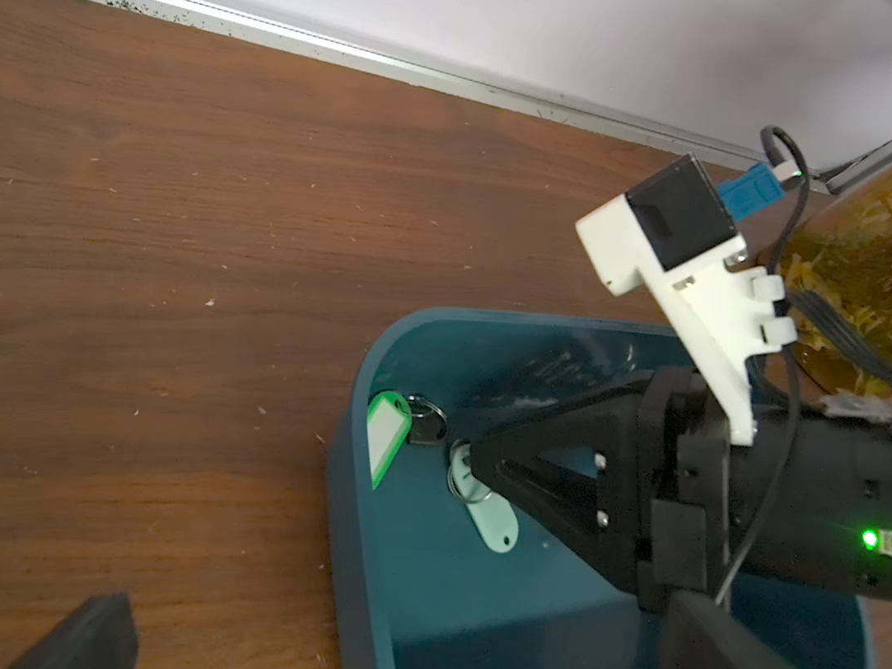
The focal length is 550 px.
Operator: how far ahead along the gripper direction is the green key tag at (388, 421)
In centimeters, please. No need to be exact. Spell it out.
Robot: Fourteen centimetres
